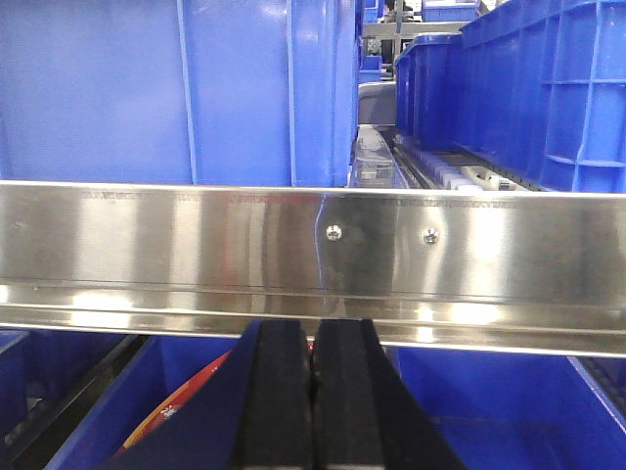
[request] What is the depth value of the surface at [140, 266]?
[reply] 307 mm
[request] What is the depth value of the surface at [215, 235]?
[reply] 294 mm
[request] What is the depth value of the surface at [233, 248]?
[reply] 296 mm
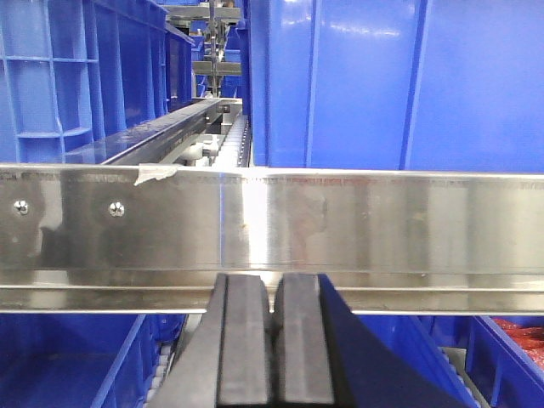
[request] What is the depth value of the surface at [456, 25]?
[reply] 266 mm
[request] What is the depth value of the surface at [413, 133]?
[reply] 284 mm
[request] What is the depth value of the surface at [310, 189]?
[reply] 262 mm
